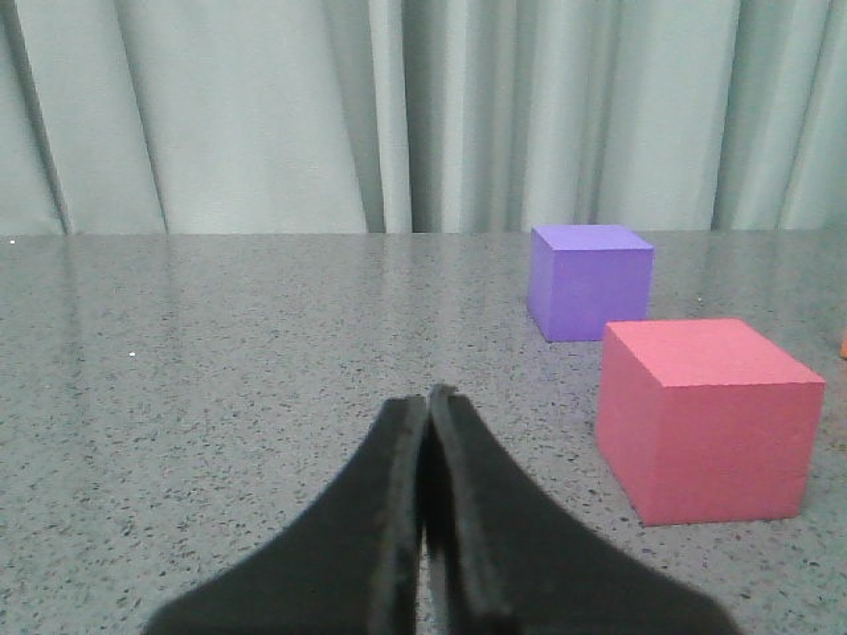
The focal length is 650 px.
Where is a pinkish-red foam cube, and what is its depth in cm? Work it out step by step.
Position in the image: (710, 413)
Endpoints: (597, 424), (818, 418)
Size in the image = √((818 - 597)² + (424 - 418)²) = 221 px
Real size ≈ 8.5 cm
Depth = focal length × real size / size in the image = 650 × 8.5 / 221 = 25.0 cm
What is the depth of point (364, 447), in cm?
9.7
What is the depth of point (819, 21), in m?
0.607
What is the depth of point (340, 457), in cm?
28.6
